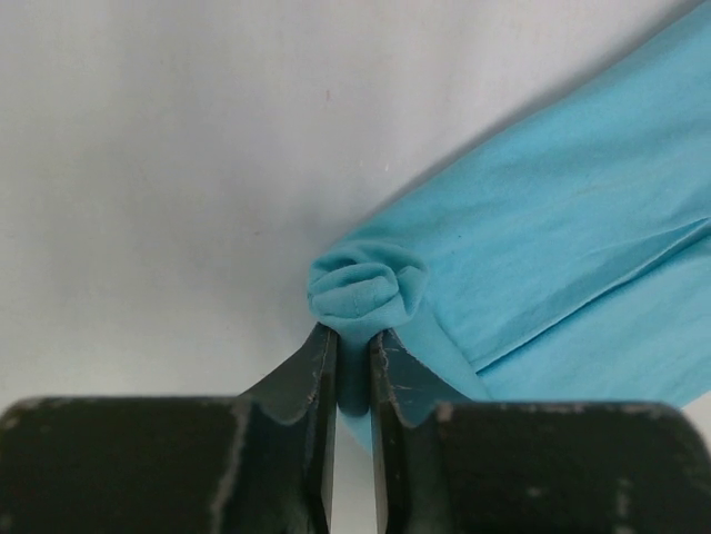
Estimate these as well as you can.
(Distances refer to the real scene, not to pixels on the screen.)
Determine the distance from the spot at (378,223) to the spot at (44,312). Approximately 4.6 inches.
What is the depth value of the spot at (44,312)? Approximately 5.9 inches.
Of the spot at (378,223) and the spot at (131,145), which sits deeper in the scene? The spot at (378,223).
Say the depth of the spot at (514,241). Approximately 6.8 inches.
What's the z-distance of the spot at (519,150) from the camera? Approximately 6.3 inches.
How far away does the spot at (674,137) sit from the point where this was shot? Approximately 6.6 inches.
how far apart the spot at (674,137) and the spot at (519,150) Approximately 2.5 inches.
Find out if the spot at (310,392) is farther than 1 inch from the camera Yes.
